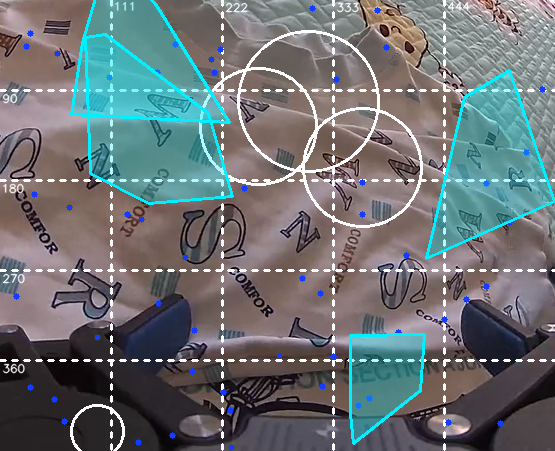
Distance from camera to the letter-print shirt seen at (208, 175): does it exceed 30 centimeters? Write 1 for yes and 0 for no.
0
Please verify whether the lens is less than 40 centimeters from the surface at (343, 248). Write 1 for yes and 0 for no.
1
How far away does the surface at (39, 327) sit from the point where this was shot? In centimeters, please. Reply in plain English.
11.6 centimeters.
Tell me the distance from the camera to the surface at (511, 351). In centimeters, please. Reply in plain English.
Depth: 10.0 centimeters.
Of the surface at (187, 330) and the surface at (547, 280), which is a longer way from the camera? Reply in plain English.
The surface at (547, 280) is deeper.
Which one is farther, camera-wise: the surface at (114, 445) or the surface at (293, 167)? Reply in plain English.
The surface at (293, 167), by depth.
